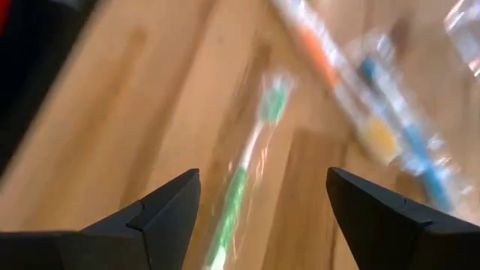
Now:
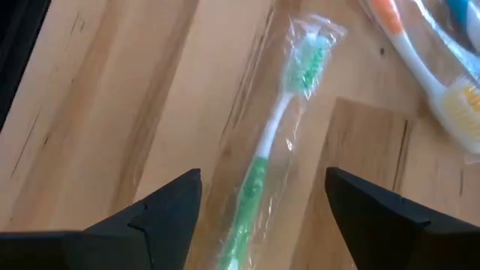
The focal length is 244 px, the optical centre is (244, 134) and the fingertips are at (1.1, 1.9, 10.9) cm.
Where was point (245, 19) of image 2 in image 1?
[229, 72]
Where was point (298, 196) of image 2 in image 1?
[270, 198]
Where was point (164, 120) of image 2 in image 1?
[167, 140]
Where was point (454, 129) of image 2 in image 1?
[372, 148]
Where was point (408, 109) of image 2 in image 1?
[343, 135]
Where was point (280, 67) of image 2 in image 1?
[255, 104]
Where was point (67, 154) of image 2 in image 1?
[84, 166]
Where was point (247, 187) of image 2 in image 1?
[232, 191]
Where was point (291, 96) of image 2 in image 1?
[263, 124]
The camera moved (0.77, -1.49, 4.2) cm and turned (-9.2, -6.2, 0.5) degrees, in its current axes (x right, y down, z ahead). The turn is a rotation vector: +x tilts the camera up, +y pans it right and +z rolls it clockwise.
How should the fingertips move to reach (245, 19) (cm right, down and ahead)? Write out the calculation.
In image 1: (229, 72)
Lens distortion: small
Without the rotation = (229, 72) rotated by (9.2, 6.2, -0.5) degrees = (255, 28)
Disparity in x = 255 - 245 = 10 px
Pixels from centre = 255 - 244 = 11 px
Depth = (focal length * move right - pixels from centre * move ahead) / disparity = (244 * 0.77 - 11 * 4.2) / 10 = (187.88 - 46.2) / 10 = 141.68 / 10 = 14.2 cm
Right of the camera = (x - centre x) * depth / focal length = (245 - 244) * 14.2 / 244 = 0.1 cm
Down from the camera = (y - centre y) * depth / focal length = (19 - 134) * 14.2 / 244 = -6.7 cm
Offset = (right, down, depth) - fingertips = (0.1, -6.7, 14.2) - (1.1, 1.9, 10.9) = (-1.0, -8.6, 3.3) cm
If I closed now, would that point be between the fingertips? no
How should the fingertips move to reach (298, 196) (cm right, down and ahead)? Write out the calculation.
In image 1: (270, 198)
Lens distortion: small
Without the rotation = (270, 198) rotated by (9.2, 6.2, -0.5) degrees = (296, 158)
Disparity in y = 158 - 196 = -38 px
Pixels from centre = 158 - 134 = 24 px
Depth = (focal length * move down - pixels from centre * move ahead) / disparity = (244 * (-1.49) - 24 * 4.2) / (-38) = (-363.56 - 100.8) / (-38) = -464.36 / (-38) = 12.2 cm
Right of the camera = (x - centre x) * depth / focal length = (298 - 244) * 12.2 / 244 = 2.7 cm
Down from the camera = (y - centre y) * depth / focal length = (196 - 134) * 12.2 / 244 = 3.1 cm
Offset = (right, down, depth) - fingertips = (2.7, 3.1, 12.2) - (1.1, 1.9, 10.9) = (1.6, 1.2, 1.3) cm
If I closed now, would that point be between the fingertips? maybe
